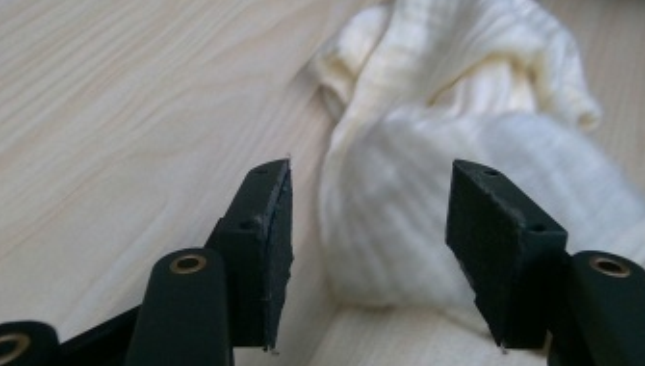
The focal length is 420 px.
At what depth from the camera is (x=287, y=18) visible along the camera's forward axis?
0.661 feet

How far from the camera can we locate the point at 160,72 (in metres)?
0.18

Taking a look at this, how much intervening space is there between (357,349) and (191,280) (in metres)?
0.09

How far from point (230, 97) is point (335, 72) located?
46 mm

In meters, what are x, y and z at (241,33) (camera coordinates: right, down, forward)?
(-0.038, -0.070, 0.193)

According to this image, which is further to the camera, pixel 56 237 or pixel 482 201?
pixel 56 237

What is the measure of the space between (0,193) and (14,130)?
2.6cm

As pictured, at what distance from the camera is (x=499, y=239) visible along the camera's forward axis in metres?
0.08

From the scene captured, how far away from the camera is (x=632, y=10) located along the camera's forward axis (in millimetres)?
245

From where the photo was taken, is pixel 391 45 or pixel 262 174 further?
pixel 391 45

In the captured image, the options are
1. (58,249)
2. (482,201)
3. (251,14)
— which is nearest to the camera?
(482,201)

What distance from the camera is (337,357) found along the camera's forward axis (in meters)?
0.14

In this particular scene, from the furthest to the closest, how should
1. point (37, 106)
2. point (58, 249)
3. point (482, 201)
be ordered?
point (37, 106) > point (58, 249) > point (482, 201)

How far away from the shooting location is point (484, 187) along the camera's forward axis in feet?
0.28

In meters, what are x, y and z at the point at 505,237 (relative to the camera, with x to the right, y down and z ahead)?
(0.033, 0.010, 0.074)

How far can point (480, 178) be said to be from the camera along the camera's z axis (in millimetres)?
88

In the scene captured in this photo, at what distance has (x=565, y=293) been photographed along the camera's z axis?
0.221 feet

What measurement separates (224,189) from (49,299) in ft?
0.21

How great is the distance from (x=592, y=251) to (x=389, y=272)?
0.257 feet

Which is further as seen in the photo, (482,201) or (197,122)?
(197,122)

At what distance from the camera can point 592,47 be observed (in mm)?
224

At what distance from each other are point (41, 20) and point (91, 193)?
9.0 centimetres

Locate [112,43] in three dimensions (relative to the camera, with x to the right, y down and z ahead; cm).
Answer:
(-9.1, -6.1, 18.1)
